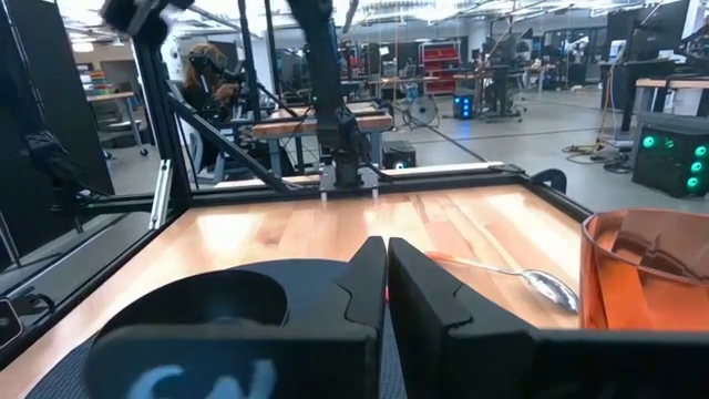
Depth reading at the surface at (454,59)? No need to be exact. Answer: 4.9 metres
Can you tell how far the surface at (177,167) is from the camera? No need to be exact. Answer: 0.8 metres
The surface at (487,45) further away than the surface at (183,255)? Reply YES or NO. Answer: YES
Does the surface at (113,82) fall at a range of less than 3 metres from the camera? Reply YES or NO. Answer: NO
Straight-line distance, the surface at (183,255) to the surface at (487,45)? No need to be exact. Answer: 5.3 metres
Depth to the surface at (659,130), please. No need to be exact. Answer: 2.8 metres
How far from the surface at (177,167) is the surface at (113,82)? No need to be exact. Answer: 4.4 metres
